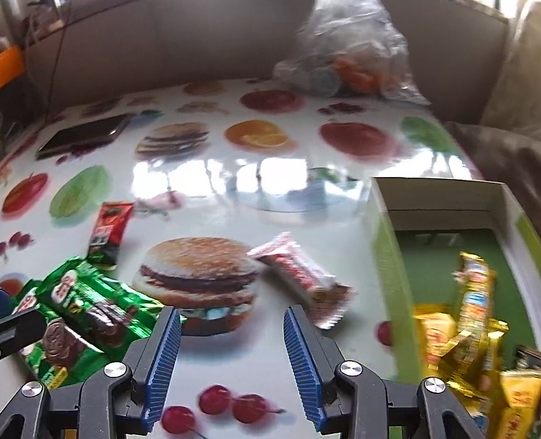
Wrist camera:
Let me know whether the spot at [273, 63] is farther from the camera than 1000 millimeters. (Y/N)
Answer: N.
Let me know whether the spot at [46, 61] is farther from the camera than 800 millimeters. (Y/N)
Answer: N.
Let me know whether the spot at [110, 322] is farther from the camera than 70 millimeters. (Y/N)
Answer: Y.
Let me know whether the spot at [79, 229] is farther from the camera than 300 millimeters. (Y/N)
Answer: N.
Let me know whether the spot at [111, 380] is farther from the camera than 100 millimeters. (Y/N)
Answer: N.
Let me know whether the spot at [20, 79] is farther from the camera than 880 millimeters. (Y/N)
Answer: N.
